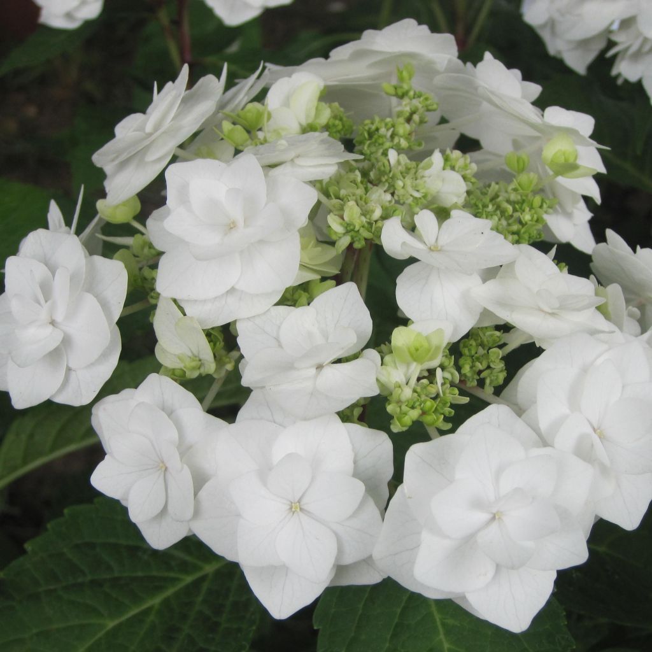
Operator: Tell me how wide the double white floret located at 487,519 is.
Robot: about 5 cm
Operator: How long is the green flower bud located at 119,211 physically?
Robot: about 1 cm
Operator: What depth does the camera see the white petal located at 513,597 at?
Robot: about 28 cm
Operator: Am I right that the cluster of green buds located at 418,379 is wider than 0.8 cm?
Robot: yes
